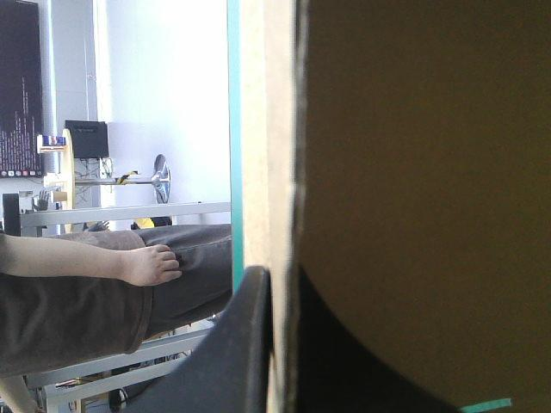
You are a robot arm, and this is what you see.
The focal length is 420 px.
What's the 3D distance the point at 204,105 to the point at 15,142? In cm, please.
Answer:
The distance is about 200.5cm.
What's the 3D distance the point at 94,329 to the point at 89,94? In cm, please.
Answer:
The distance is about 327.0cm.
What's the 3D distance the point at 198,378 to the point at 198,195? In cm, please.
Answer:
The distance is about 229.0cm.
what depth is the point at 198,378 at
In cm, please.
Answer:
6.8cm.
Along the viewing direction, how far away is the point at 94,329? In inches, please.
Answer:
Somewhere near 32.7in.
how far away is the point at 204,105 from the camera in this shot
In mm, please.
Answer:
It's about 2228mm away.
